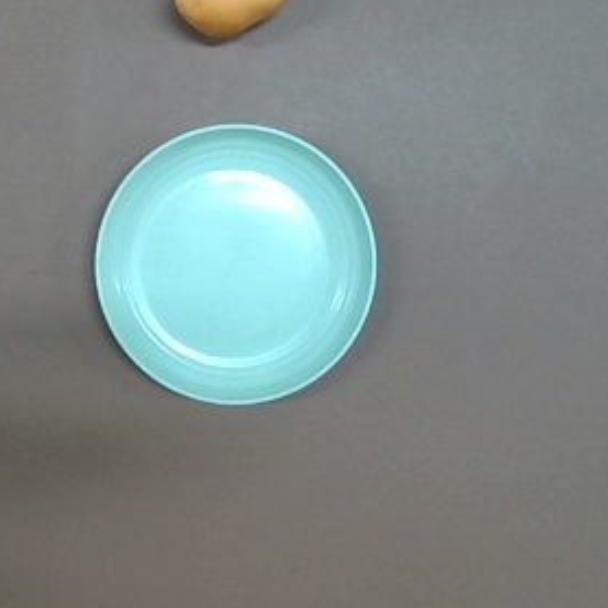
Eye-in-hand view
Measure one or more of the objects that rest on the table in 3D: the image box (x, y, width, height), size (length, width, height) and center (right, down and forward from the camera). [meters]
- light blue plate: [96, 125, 280, 280]; [0.194, 0.193, 0.018]; [-0.049, -0.027, 0.608] m

